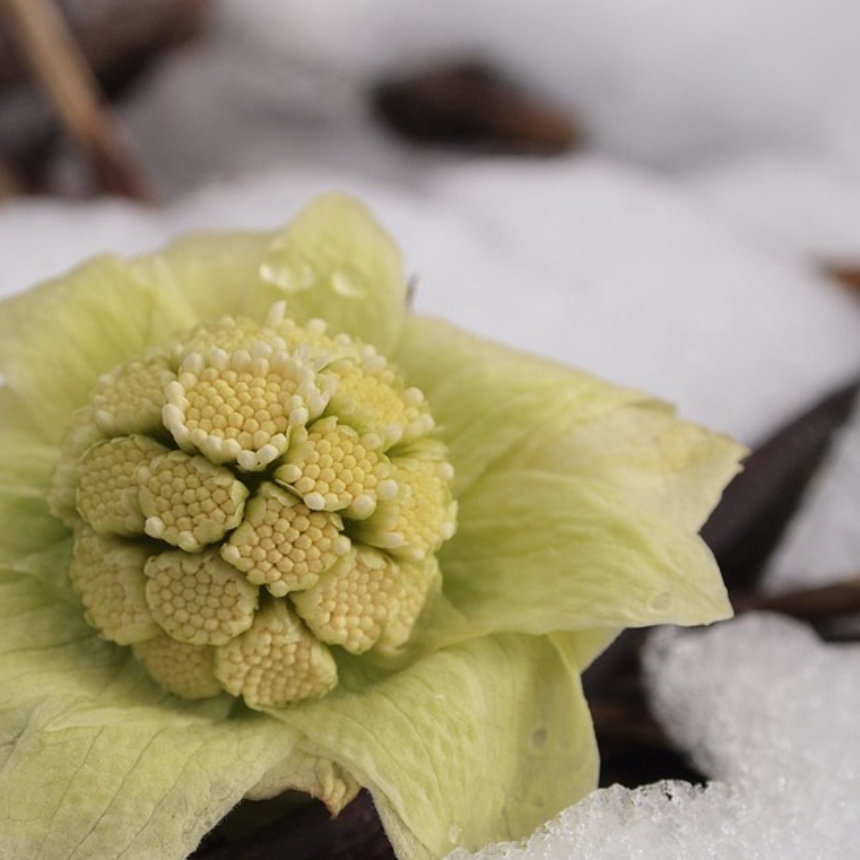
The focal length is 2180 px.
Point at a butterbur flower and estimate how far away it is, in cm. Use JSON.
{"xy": [254, 569], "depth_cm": 14.5}
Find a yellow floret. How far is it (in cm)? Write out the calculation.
Location: (241, 402)
Edge pixels: (163, 415), (323, 392)
Apparent span = √((323 − 163)² + (415 − 392)²) = 162 px
Actual span ≈ 1.1 cm
Depth = focal length × actual span / apparent span = 2180 × 1.1 / 162 = 14.8 cm
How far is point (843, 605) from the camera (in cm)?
18.8
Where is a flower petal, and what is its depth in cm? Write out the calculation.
Location: (462, 742)
Edge pixels: (273, 714), (591, 736)
Apparent span = √((591 − 273)² + (736 − 714)²) = 319 px
Actual span ≈ 2.1 cm
Depth = focal length × actual span / apparent span = 2180 × 2.1 / 319 = 14.4 cm
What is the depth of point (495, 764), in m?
0.145
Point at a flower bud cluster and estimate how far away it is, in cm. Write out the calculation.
Location: (254, 509)
Edge pixels: (74, 553), (446, 462)
Apparent span = √((446 − 74)² + (553 − 462)²) = 383 px
Actual span ≈ 2.6 cm
Depth = focal length × actual span / apparent span = 2180 × 2.6 / 383 = 14.8 cm
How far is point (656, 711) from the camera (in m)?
0.172
